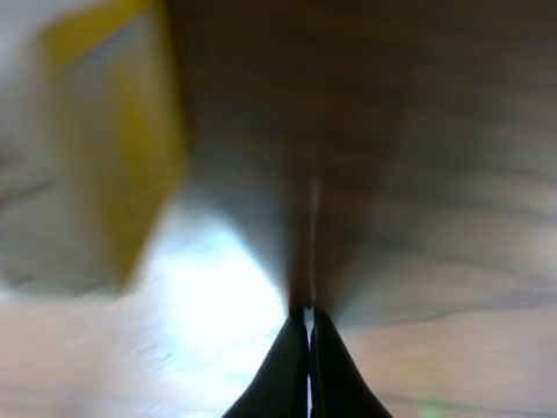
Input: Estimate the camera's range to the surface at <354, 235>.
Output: About 7.7 cm.
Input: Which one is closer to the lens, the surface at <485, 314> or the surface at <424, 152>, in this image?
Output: The surface at <424, 152>.
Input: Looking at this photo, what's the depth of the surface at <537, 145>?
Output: About 6.2 cm.
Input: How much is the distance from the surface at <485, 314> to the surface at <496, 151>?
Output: About 4.9 cm.
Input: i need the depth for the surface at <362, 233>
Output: About 7.7 cm.
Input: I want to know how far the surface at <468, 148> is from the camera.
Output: About 6.3 cm.
